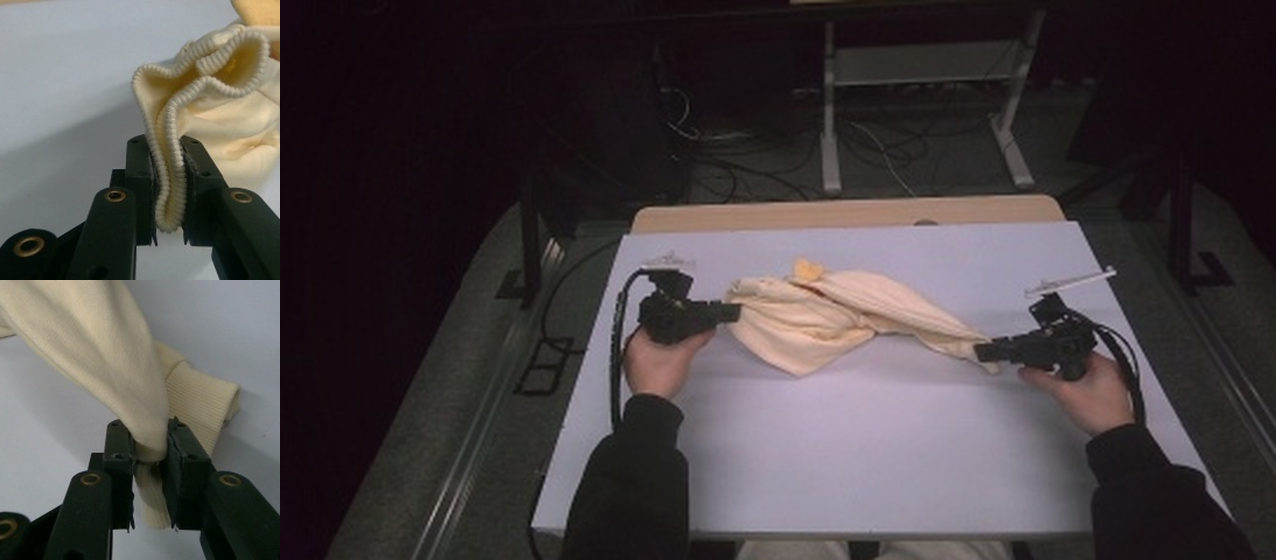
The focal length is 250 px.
- How far is pixel (155, 425) from where the picture was taken in cm? Round it. Say it as you would aloud.
- Nine centimetres.
- From the camera, how far is the ribbed cuff at (205, 399) in cm? Round it. Say it as you would aloud.
- Twelve centimetres.
- I'd like the distance from the camera to pixel (87, 379). Give it in cm. Round it. Say it as you would aloud.
- Nine centimetres.
- Along the viewing direction, how far away is pixel (97, 323) in cm? Round it. Say it as you would aloud.
- Ten centimetres.
